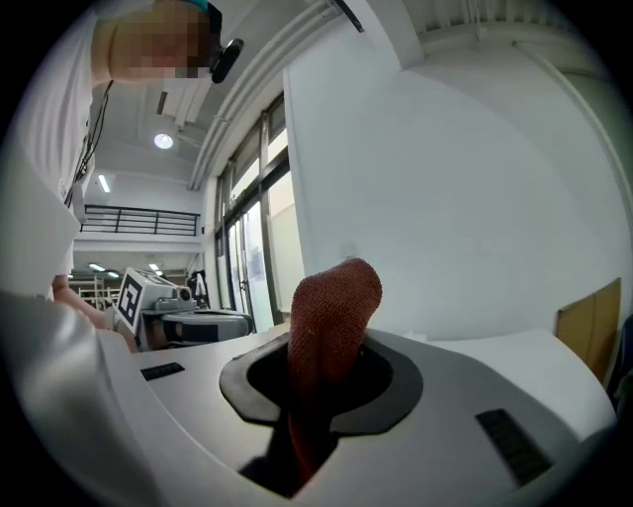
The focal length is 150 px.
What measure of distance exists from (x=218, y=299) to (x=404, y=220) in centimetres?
403.1

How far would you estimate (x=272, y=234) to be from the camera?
1.863m

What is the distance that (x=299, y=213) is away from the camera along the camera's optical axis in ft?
3.566

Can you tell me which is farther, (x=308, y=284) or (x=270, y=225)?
(x=270, y=225)

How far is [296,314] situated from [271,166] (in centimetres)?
213.5

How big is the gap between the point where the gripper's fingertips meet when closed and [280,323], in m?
1.833

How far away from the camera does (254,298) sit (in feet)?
6.902

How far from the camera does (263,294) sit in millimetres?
1930

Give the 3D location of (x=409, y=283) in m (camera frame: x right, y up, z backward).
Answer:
(0.414, -0.146, -0.643)

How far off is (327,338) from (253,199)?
249.6 centimetres

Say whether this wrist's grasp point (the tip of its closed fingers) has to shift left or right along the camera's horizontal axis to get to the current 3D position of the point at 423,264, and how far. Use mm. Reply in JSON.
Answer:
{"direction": "right", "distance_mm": 470}

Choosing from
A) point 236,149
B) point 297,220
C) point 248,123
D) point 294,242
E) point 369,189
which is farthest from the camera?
point 236,149

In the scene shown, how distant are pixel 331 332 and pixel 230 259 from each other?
3227 mm

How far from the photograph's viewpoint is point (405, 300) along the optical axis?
2.144 ft

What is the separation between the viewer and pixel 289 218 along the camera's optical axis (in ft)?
5.437

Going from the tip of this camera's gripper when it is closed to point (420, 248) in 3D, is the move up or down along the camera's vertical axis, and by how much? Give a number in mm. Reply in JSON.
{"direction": "up", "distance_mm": 76}

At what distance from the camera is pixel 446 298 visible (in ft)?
1.760

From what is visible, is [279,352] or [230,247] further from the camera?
[230,247]

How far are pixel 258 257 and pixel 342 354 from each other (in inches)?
84.44

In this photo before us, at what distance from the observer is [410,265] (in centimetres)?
64.4

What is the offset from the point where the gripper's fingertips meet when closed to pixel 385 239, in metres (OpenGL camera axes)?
(0.323, 0.123, -0.614)

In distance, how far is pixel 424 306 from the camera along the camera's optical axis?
1.950 feet

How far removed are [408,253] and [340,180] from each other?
23.07 inches

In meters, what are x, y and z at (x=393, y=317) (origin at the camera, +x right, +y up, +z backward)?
(0.357, -0.327, -0.683)

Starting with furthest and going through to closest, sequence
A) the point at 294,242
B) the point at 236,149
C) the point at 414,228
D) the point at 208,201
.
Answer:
the point at 208,201 → the point at 236,149 → the point at 294,242 → the point at 414,228

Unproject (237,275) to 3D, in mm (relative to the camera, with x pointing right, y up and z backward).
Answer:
(-1439, -387, -2321)
